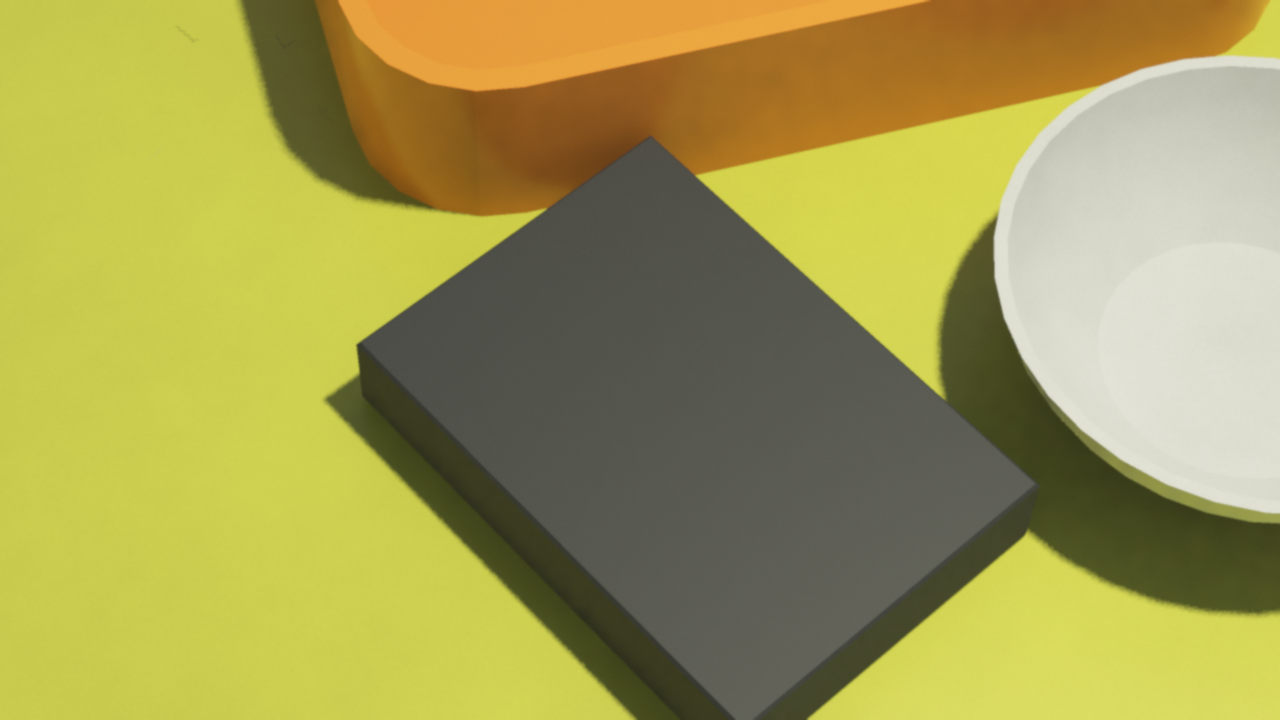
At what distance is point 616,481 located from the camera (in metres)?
0.589

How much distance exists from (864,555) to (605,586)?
56mm

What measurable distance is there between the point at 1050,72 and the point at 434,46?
0.153m

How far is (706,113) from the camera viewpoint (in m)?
0.642

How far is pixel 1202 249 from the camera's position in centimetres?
64.9

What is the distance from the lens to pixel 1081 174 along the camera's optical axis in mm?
635

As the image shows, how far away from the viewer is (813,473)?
0.591 m

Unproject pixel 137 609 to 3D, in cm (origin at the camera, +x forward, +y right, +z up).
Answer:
(59.6, -11.0, -5.5)

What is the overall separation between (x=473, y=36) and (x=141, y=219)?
9.6 cm

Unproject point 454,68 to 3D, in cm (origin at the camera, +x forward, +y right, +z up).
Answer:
(61.6, -4.2, 6.6)

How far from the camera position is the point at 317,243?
649mm

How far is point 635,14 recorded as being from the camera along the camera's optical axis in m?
0.685

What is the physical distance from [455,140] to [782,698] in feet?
0.514

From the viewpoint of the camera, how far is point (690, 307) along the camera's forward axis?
0.613 m

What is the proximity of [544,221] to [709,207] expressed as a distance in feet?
0.126

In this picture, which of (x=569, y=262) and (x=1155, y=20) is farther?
(x=1155, y=20)

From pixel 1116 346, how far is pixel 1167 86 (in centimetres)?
6.2

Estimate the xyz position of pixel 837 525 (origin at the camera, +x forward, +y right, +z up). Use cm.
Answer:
(58.4, 4.2, -3.6)

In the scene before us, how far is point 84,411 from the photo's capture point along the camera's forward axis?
0.623 metres
